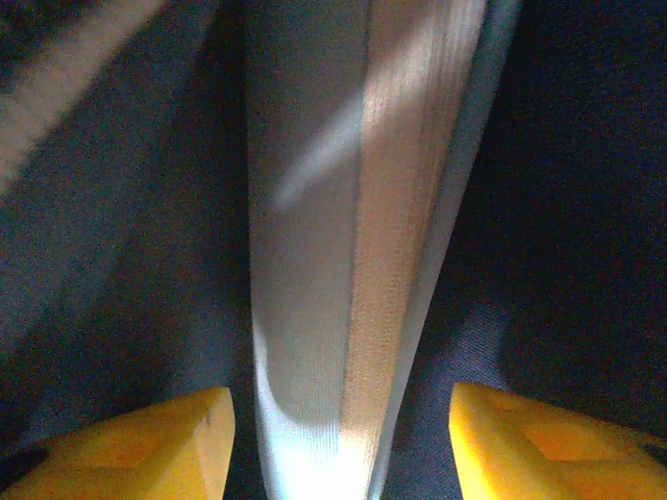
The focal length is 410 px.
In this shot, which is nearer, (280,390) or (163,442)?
(163,442)

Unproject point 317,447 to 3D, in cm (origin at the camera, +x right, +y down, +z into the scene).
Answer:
(-0.4, 5.3, 11.2)

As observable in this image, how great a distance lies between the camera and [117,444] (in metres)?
0.068

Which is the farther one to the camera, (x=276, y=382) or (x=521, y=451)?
(x=276, y=382)

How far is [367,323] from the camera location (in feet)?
0.306

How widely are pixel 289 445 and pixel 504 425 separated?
2.59 inches

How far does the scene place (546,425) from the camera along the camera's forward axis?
70 mm

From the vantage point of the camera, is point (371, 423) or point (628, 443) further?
point (371, 423)

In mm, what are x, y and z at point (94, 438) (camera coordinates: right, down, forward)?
(-40, 30, 68)

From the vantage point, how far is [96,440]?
0.222 ft

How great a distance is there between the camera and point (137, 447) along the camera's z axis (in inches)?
2.68

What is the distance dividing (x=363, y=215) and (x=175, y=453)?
53mm

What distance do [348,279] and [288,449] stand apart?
0.191 ft

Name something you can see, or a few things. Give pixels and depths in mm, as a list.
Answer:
- thin pale book [353,208]: 83 mm

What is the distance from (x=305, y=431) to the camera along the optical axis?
0.110 m

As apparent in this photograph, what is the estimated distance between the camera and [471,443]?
0.080 m

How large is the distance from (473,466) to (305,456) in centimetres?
5.2

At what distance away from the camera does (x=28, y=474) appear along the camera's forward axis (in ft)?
0.191
